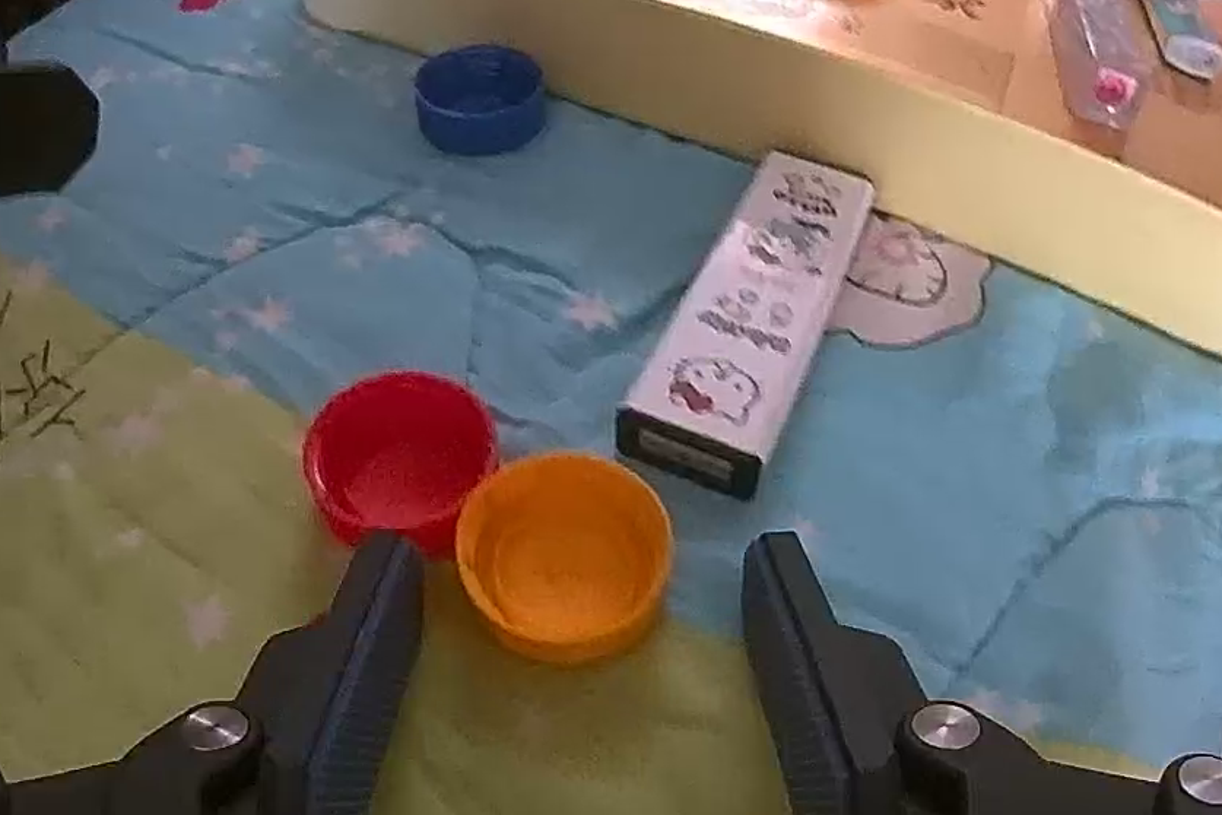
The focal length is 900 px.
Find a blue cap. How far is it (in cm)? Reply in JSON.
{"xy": [479, 97], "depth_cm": 21.0}
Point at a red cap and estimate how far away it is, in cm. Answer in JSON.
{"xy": [396, 452], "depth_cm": 14.1}
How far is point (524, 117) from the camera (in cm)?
19.7
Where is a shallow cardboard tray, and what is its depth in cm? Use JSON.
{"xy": [752, 81], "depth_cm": 18.4}
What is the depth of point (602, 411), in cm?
15.3
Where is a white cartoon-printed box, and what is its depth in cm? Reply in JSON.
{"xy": [743, 322], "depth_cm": 15.4}
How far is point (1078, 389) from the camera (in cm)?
15.5
